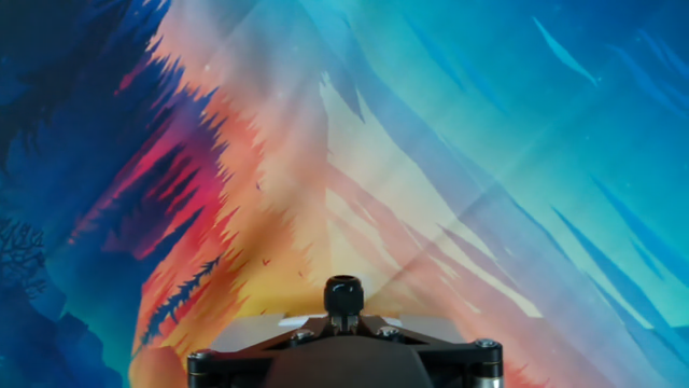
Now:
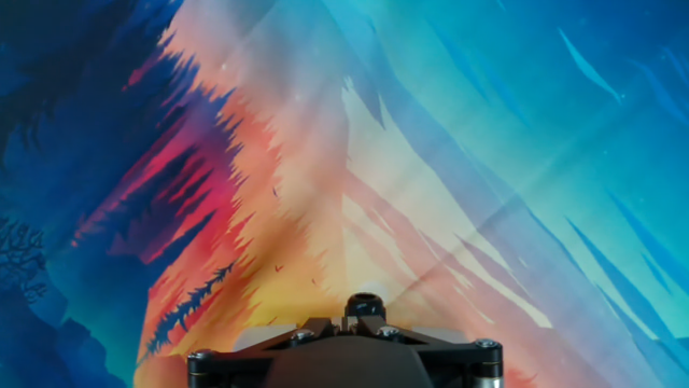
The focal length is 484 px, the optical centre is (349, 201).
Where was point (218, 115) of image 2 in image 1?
[202, 114]
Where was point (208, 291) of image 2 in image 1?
[196, 284]
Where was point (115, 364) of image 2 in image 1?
[112, 357]
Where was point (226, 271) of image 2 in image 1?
[213, 264]
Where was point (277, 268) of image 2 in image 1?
[264, 262]
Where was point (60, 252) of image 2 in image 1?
[59, 250]
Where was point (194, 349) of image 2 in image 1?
[185, 342]
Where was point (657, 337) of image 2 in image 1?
[651, 326]
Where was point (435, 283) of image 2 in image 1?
[420, 274]
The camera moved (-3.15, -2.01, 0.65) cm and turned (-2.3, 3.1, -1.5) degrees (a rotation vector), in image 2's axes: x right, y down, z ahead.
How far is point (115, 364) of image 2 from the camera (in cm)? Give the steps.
Same point in image 1: (112, 357)
Lens distortion: small
Without the rotation = (112, 357) rotated by (2.3, -3.1, 1.5) degrees = (78, 333)
Disparity in x = 78 - 115 = -37 px
Pixels from centre = 78 - 349 = -271 px
Depth = (focal length * move right - pixels from centre * move ahead) / disparity = (484 * (-3.15) - (-271) * 0.65) / (-37) = (-1524.6 - (-176.15)) / (-37) = -1348.45 / (-37) = 36.4 cm
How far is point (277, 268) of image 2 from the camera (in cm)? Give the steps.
Same point in image 1: (264, 262)
Lens distortion: small
Without the rotation = (264, 262) rotated by (2.3, -3.1, 1.5) degrees = (236, 240)
Disparity in x = 236 - 277 = -41 px
Pixels from centre = 236 - 349 = -113 px
Depth = (focal length * move right - pixels from centre * move ahead) / disparity = (484 * (-3.15) - (-113) * 0.65) / (-41) = (-1524.6 - (-73.45)) / (-41) = -1451.15 / (-41) = 35.4 cm
